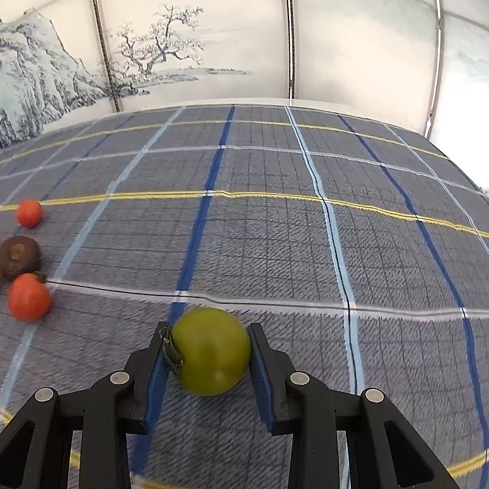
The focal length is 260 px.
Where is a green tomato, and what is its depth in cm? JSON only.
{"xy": [212, 341], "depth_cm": 9.6}
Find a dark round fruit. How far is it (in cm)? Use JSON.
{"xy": [18, 257], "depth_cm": 16.5}
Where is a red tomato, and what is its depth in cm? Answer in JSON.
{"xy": [29, 212], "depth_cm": 21.5}
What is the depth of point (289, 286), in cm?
15.2
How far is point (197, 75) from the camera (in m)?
0.545
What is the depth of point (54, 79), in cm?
51.6
